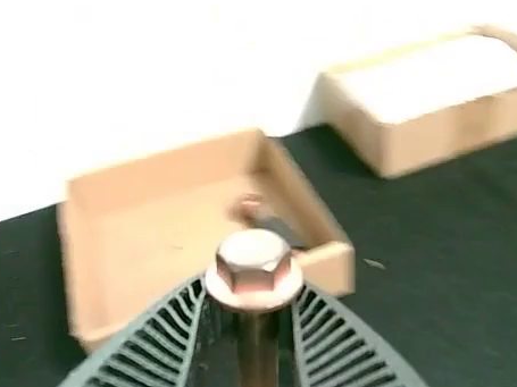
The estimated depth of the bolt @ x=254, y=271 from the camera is 105 millimeters.
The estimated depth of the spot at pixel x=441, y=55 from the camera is 457 millimeters.
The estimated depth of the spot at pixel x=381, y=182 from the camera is 393 millimeters.
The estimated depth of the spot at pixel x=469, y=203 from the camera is 361 millimeters.
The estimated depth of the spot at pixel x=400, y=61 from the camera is 456 millimeters.
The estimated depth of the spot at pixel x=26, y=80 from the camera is 364 millimeters.
